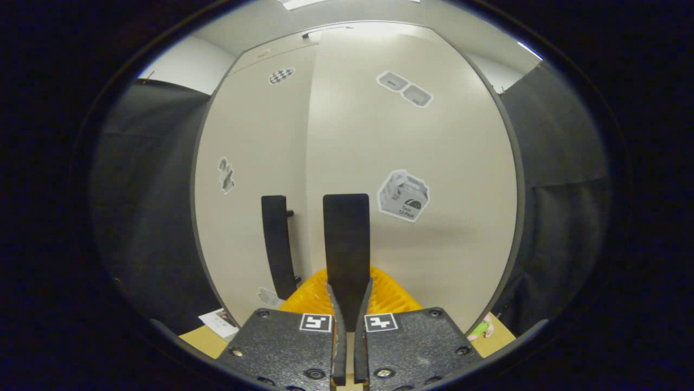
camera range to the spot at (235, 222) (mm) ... 214
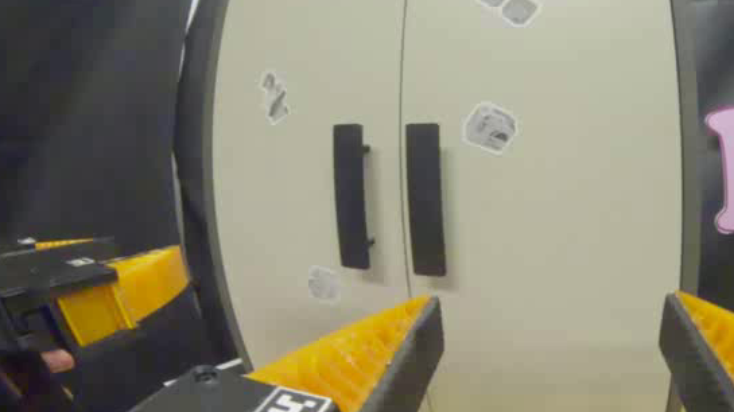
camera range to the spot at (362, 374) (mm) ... 114
